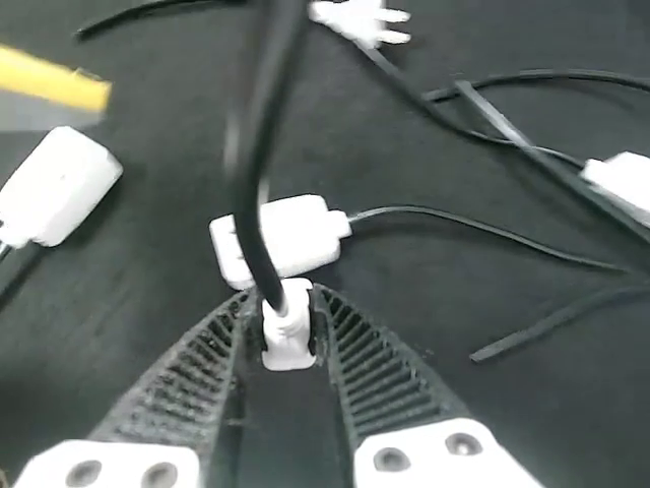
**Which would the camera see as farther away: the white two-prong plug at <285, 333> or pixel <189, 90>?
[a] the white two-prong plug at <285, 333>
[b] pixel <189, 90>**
[b]

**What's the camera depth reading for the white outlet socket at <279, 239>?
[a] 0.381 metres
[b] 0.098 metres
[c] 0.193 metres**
[c]

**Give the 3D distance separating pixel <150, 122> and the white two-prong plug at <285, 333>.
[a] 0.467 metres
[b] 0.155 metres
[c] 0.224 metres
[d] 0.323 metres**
[b]

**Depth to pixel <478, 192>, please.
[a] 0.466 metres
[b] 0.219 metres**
[b]

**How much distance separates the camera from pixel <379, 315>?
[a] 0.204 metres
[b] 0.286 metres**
[a]

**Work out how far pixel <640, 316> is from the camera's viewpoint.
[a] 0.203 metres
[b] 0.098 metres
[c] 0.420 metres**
[a]

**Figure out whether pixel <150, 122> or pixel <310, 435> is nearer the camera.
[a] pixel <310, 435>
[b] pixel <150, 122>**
[a]

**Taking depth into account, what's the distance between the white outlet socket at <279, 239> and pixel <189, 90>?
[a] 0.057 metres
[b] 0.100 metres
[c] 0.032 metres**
[b]

